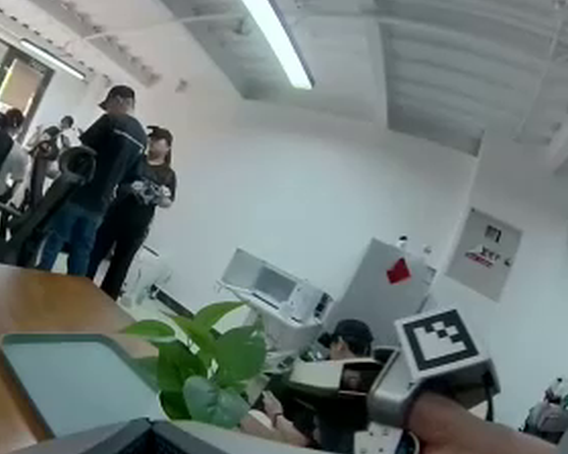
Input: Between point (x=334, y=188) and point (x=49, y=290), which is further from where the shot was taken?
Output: point (x=334, y=188)
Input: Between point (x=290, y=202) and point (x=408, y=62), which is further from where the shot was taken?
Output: point (x=290, y=202)
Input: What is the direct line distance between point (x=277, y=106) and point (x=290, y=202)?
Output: 1.33 m
